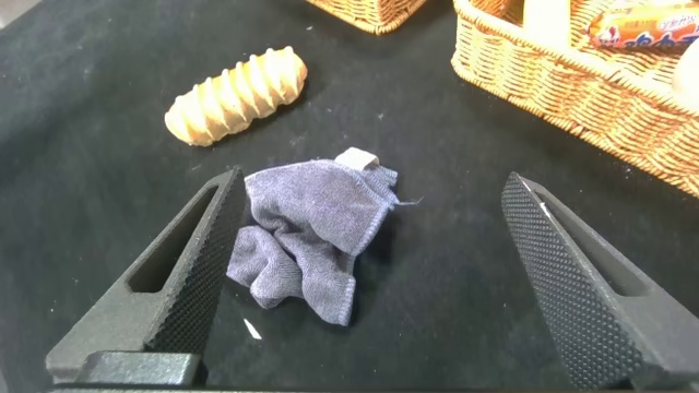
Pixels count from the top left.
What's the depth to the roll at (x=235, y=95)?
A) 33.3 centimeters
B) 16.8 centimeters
A

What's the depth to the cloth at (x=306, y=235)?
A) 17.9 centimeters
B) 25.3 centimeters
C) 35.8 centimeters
B

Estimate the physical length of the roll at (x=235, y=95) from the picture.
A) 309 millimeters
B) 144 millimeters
B

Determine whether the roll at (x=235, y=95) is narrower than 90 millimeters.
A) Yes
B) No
A

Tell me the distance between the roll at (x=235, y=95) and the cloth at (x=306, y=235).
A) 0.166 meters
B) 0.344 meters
A

